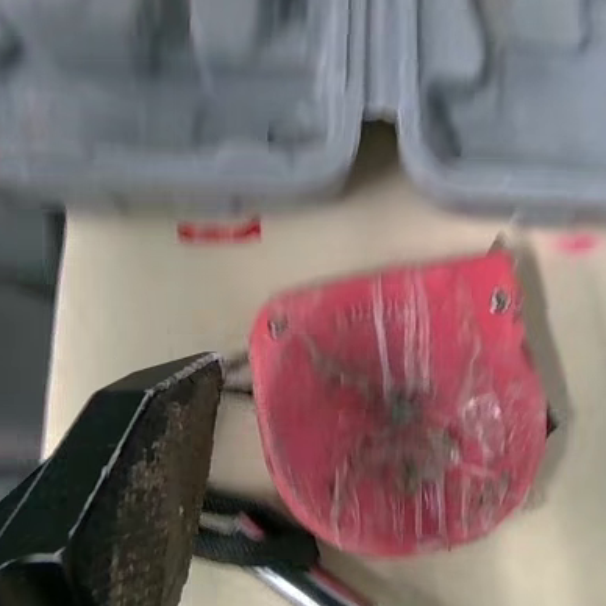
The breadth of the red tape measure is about 5.9cm.
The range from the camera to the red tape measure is 12.5cm.
